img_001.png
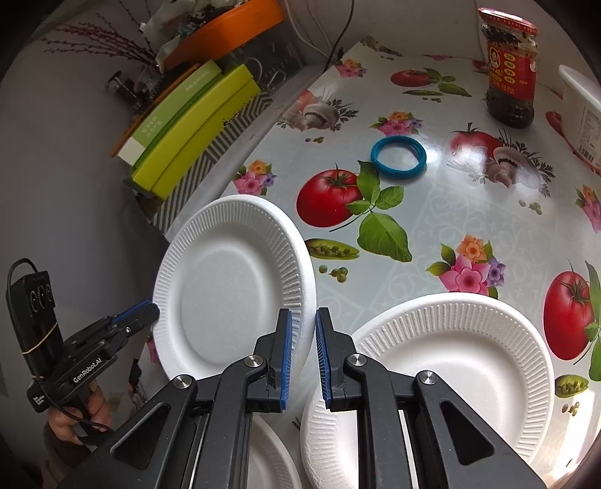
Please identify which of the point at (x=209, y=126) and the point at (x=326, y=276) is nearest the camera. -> The point at (x=326, y=276)
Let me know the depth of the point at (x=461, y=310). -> About 115 mm
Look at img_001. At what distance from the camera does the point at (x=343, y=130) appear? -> About 244 mm
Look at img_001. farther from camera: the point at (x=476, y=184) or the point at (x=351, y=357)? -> The point at (x=476, y=184)
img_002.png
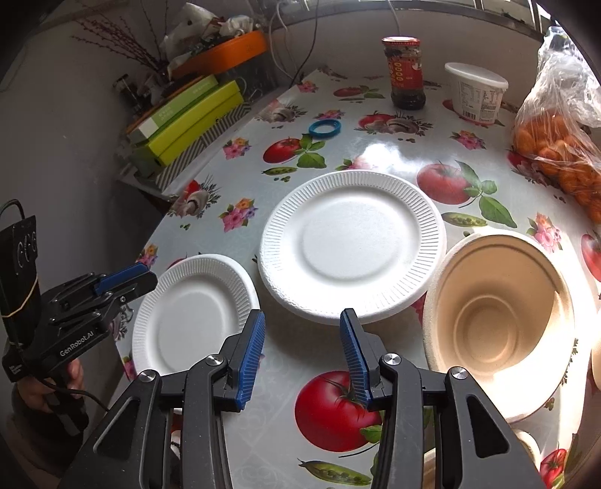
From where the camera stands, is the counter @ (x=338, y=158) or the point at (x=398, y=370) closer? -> The point at (x=398, y=370)
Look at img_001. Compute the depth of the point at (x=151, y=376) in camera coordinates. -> About 237 mm
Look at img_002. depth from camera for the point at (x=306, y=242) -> About 226 mm
